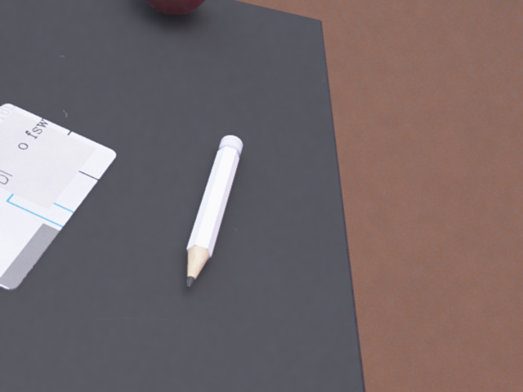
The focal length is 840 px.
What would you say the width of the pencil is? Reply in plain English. The pencil: about 10 mm.
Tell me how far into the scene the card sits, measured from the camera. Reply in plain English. About 338 mm.
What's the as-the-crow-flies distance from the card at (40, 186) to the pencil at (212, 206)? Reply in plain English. It comes to 69 mm.
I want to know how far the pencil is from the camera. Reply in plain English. The camera is 345 mm from the pencil.
